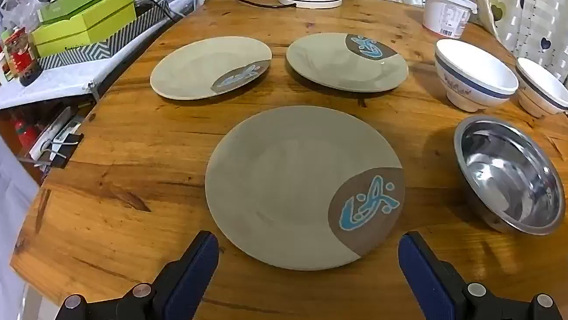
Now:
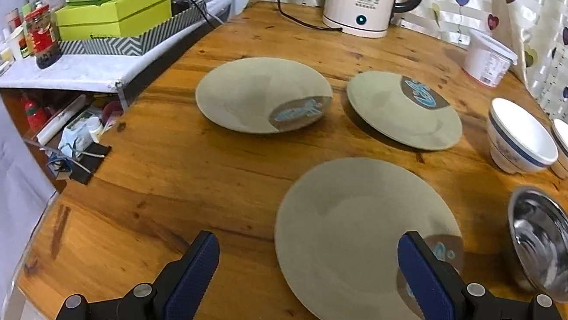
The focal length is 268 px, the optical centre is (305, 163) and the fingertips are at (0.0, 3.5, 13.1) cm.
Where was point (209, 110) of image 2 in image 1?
[161, 88]
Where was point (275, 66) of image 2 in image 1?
[221, 43]
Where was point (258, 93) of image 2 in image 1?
[203, 68]
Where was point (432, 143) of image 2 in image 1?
[373, 87]
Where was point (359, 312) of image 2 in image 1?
[294, 247]
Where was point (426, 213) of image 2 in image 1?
[365, 150]
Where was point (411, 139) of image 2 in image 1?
[353, 87]
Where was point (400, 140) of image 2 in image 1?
[341, 89]
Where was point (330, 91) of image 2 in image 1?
[270, 55]
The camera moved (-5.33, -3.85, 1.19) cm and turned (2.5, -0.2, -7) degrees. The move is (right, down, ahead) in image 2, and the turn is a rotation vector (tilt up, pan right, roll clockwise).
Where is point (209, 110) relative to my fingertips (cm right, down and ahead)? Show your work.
In image 1: (161, 88)
Lens distortion: too large to triangulate
Estimated depth ≈ 25.0 cm
Right of the camera ≈ -9.6 cm
Down from the camera ≈ -5.2 cm
Offset = (right, down, depth) - fingertips = (-9.6, -5.2, 25.0) - (0.0, 3.5, 13.1) = (-9.6, -8.7, 11.9) cm
Between the fingers? no
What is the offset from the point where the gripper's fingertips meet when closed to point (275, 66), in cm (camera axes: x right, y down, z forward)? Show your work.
In image 1: (221, 43)
Lens distortion: too large to triangulate
Estimated depth ≈ 32.7 cm
Right of the camera ≈ -3.9 cm
Down from the camera ≈ -12.4 cm
Offset = (right, down, depth) - fingertips = (-3.9, -12.4, 32.7) - (0.0, 3.5, 13.1) = (-3.9, -15.9, 19.6) cm
Between the fingers? no
